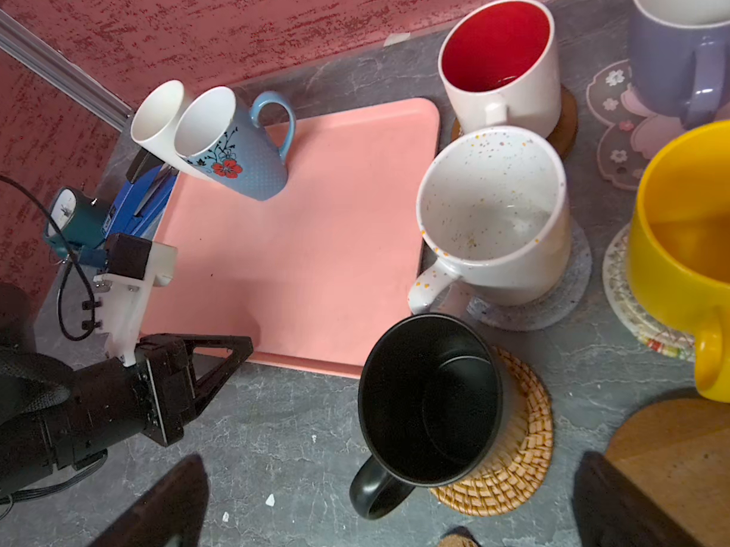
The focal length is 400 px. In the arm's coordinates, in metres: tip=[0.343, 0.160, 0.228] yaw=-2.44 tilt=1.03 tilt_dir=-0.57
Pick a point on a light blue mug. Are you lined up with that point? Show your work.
Light blue mug: pixel (241, 156)
Where the gripper would land, going straight down: (523, 480)
Offset right in the picture ≈ -0.214 m
Offset up in the picture ≈ 0.269 m
Picture right, in the arm's axes = (cos(yaw), sin(yaw)) = (cos(-2.44), sin(-2.44)) = (-0.764, -0.645)
Picture up, in the arm's axes = (-sin(yaw), cos(yaw)) = (0.645, -0.764)
Move = offset right × picture right + offset up × picture up = -0.214 × (-0.764, -0.645) + 0.269 × (0.645, -0.764) = (0.337, -0.067) m
New position = tip + move = (0.343, 0.160) + (0.337, -0.067) = (0.680, 0.093) m
Length of the move = √(0.337² + (-0.067)²) = 0.344 m
Lined up (within 0.02 m)? 0.344 ≥ 0.02, so no
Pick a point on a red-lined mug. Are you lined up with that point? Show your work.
Red-lined mug: pixel (501, 66)
Where the gripper would land, going straight down: (523, 480)
Offset right in the picture ≈ 0.039 m (measured in the arm's xy plane; from this camera angle, the point appears left of the landing spot)
Offset up in the picture ≈ 0.293 m
Picture right, in the arm's axes = (cos(yaw), sin(yaw)) = (cos(-2.44), sin(-2.44)) = (-0.764, -0.645)
Picture up, in the arm's axes = (-sin(yaw), cos(yaw)) = (0.645, -0.764)
Move = offset right × picture right + offset up × picture up = 0.039 × (-0.764, -0.645) + 0.293 × (0.645, -0.764) = (0.159, -0.249) m
New position = tip + move = (0.343, 0.160) + (0.159, -0.249) = (0.502, -0.089) m
Length of the move = √(0.159² + (-0.249)²) = 0.295 m
Lined up (within 0.02 m)? 0.295 ≥ 0.02, so no
